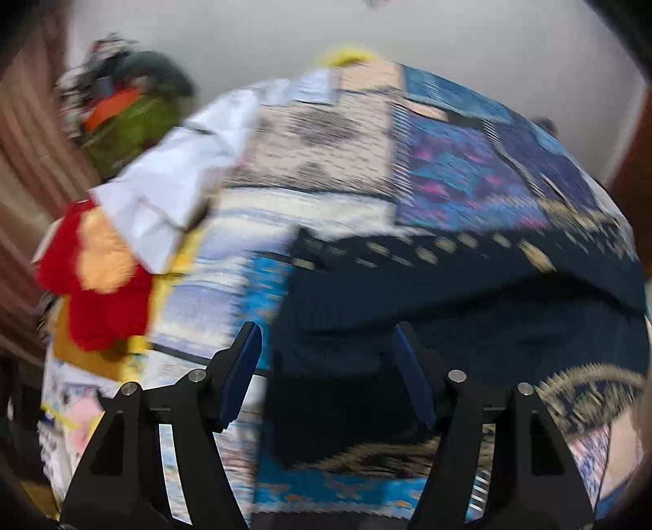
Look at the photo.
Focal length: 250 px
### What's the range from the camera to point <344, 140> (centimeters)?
35.1 cm

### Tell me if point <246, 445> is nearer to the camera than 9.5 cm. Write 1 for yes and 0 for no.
0

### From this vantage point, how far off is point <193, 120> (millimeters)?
457 mm

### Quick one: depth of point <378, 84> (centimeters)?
39.4 cm

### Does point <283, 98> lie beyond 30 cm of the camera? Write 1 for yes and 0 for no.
1

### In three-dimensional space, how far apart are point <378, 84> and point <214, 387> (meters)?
0.525 m

